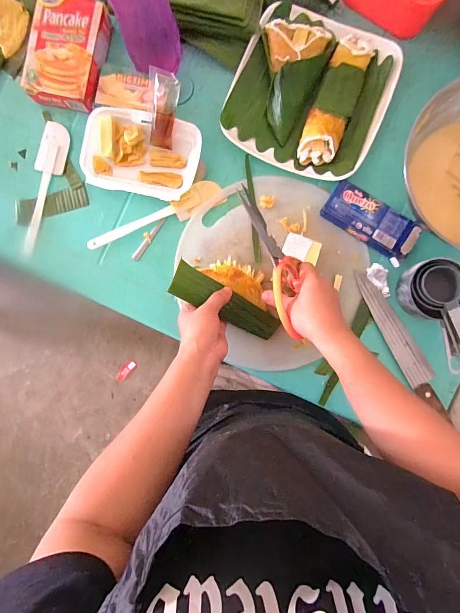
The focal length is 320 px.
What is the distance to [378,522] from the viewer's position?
0.19 metres

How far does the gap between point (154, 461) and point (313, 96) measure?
0.56m

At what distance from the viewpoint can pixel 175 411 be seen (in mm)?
356

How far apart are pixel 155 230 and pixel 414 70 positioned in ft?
1.60

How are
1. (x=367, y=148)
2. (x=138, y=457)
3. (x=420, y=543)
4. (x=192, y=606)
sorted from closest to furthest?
(x=192, y=606) → (x=420, y=543) → (x=138, y=457) → (x=367, y=148)

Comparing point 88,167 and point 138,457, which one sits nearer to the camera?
point 138,457

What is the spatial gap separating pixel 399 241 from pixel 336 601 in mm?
448

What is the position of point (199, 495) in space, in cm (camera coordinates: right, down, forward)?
(-1.8, 10.9, 18.3)

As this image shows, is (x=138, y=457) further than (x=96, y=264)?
No

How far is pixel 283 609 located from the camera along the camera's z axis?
170 mm

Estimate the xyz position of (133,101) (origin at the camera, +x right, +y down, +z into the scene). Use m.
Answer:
(-0.154, -0.326, 0.506)

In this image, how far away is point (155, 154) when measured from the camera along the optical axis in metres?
0.52

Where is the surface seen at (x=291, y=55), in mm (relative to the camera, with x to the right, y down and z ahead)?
(96, -389, 492)

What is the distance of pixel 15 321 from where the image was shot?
1.30 meters

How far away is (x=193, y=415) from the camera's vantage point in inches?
14.63

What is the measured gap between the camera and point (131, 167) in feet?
1.72

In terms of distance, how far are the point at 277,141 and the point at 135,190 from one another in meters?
0.24

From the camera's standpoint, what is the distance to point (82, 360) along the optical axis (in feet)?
4.17

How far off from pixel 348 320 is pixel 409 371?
0.12 meters

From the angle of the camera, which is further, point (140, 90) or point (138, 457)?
point (140, 90)

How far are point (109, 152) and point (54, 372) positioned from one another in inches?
41.57

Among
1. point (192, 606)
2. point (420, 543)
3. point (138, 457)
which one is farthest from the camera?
point (138, 457)

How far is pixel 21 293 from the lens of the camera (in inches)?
51.47
